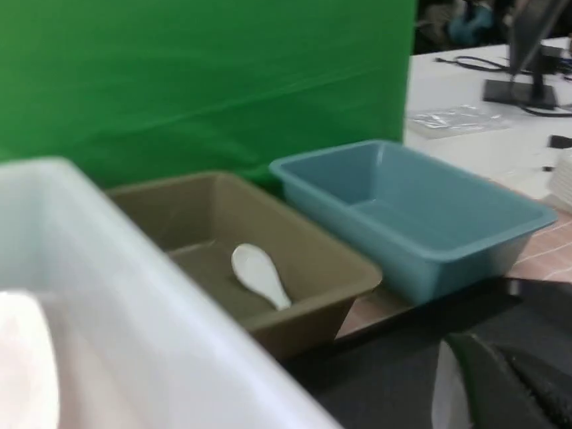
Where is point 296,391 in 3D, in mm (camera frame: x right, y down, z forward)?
(6, 100, 341)

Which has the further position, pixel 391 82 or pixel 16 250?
pixel 391 82

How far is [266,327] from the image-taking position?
487 millimetres

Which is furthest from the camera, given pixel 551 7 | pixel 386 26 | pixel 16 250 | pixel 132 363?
pixel 551 7

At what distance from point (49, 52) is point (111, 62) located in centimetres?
6.4

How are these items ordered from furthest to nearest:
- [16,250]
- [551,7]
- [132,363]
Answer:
[551,7]
[16,250]
[132,363]

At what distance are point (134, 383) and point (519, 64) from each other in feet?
4.75

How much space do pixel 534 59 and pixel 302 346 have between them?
137.9cm

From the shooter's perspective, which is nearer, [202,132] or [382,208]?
[202,132]

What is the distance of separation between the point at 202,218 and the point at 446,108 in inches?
35.09

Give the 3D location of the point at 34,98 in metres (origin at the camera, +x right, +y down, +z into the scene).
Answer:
(-0.250, -0.115, 0.589)

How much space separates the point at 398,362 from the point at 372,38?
1.467 ft

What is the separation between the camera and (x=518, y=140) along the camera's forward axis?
1270 mm

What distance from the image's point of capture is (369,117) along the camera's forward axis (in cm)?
88.2

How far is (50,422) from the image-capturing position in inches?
18.14

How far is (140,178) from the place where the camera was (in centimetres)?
69.6

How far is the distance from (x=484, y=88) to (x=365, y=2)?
0.93 meters

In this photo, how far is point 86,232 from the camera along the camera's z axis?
0.53m

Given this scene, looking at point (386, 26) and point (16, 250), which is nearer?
point (16, 250)

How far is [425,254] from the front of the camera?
619 mm

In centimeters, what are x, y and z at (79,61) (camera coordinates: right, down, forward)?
(-20.8, -15.4, 60.1)

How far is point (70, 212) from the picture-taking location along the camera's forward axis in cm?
55.5

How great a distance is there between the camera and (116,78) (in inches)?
24.82
